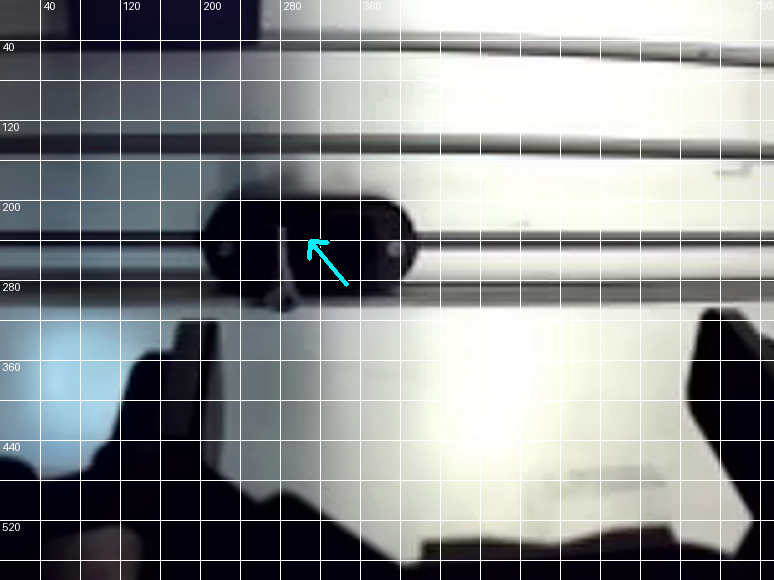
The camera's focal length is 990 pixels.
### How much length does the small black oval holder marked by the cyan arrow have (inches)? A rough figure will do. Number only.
4

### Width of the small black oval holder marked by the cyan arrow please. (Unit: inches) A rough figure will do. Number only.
2

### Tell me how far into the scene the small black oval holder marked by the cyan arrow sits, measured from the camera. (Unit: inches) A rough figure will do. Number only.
19

